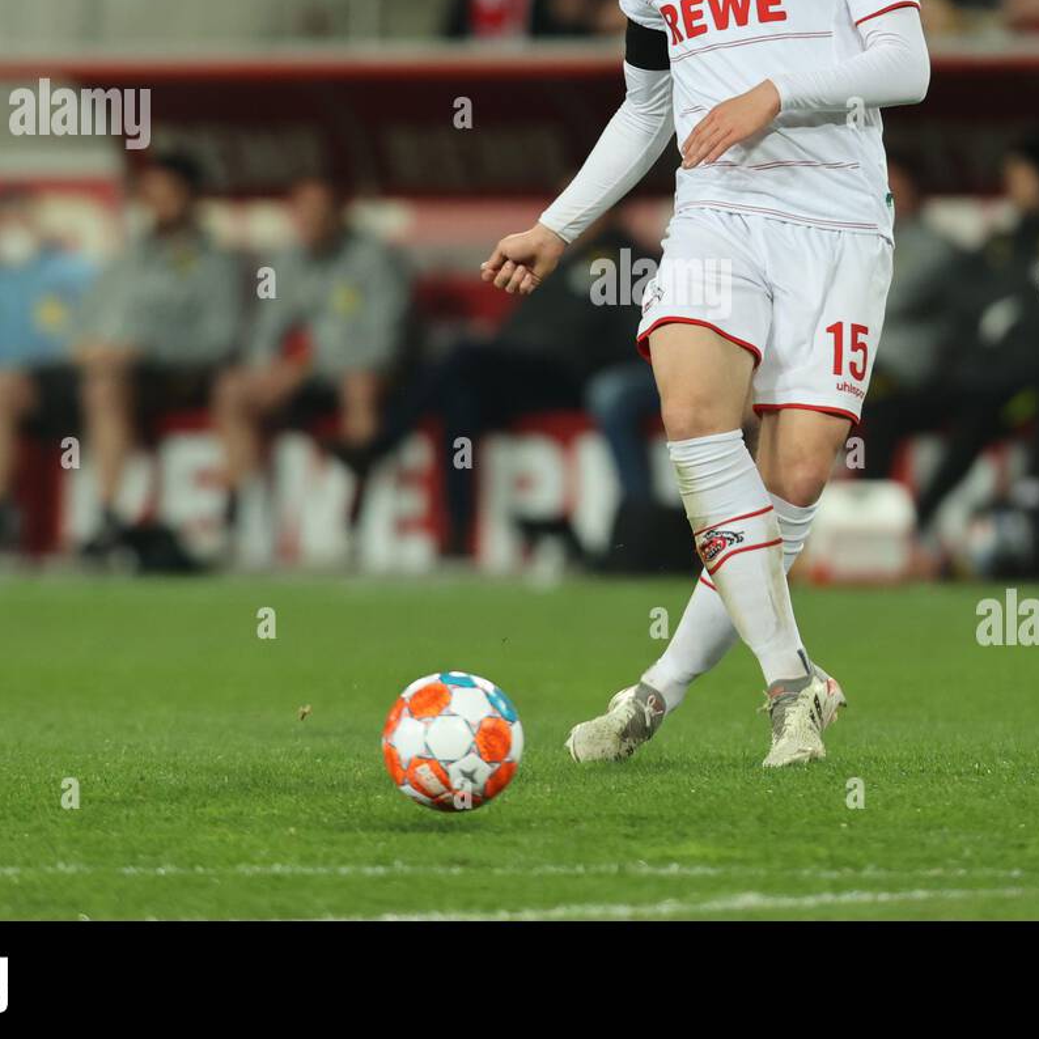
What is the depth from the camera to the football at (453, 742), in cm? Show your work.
Edge pixels: (381, 742), (524, 742)
Real size parallel to the image plane ≈ 27.2 cm
Size in the image = 524 − 381 = 143 px
Focal length ≈ 3010 px
Distance = focal length × real size ÷ size in the image = 3010 × 27.2 ÷ 143 = 572.5 cm
